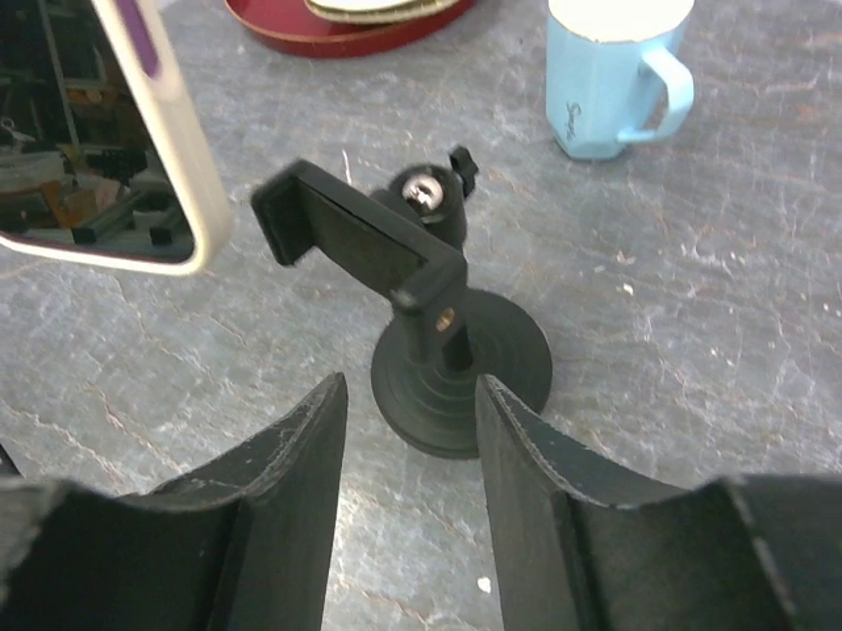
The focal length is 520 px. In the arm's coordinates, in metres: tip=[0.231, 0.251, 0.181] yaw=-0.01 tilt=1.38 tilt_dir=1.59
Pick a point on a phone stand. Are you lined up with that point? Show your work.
Phone stand: at (434, 338)
Spot straight below the gripper: (456, 496)
Offset right in the image ≈ 0.007 m (measured in the arm's xy plane; from this camera angle, the point appears left of the landing spot)
Offset up in the image ≈ 0.016 m
Image right, in the arm's axes = (cos(yaw), sin(yaw)) = (cos(-0.01), sin(-0.01)) = (1.000, -0.010)
Image up, in the arm's axes = (-sin(yaw), cos(yaw)) = (0.010, 1.000)
Move = offset right × image right + offset up × image up = 0.007 × (1.000, -0.010) + 0.016 × (0.010, 1.000) = (0.007, 0.016) m
Goal = tip + move = (0.231, 0.251) + (0.007, 0.016) = (0.238, 0.267) m
Distance to move = √(0.007² + 0.016²) = 0.017 m
Lined up (within 0.02 m)? 0.017 < 0.02, so yes
